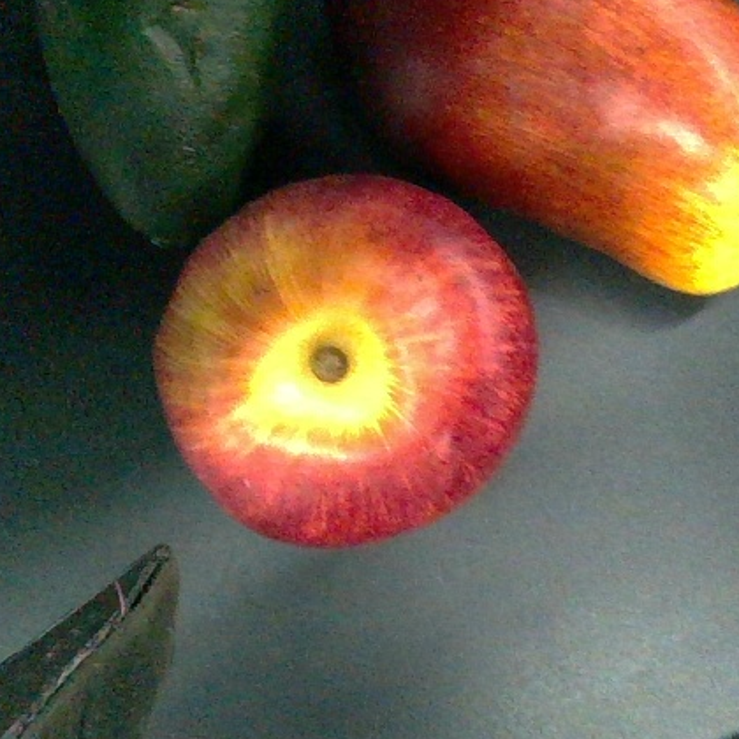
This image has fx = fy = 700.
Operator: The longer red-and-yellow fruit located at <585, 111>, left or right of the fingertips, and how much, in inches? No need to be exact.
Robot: 1 inch right
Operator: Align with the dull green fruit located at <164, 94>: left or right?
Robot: left
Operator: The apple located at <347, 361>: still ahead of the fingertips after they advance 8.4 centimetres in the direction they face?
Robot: no
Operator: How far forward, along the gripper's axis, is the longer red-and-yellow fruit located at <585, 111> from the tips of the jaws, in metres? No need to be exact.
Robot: around 0.08 metres
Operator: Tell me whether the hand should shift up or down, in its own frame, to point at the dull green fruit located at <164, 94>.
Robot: up
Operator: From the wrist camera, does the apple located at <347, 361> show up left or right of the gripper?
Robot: left
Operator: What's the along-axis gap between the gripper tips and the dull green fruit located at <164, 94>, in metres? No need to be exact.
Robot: around 0.09 metres
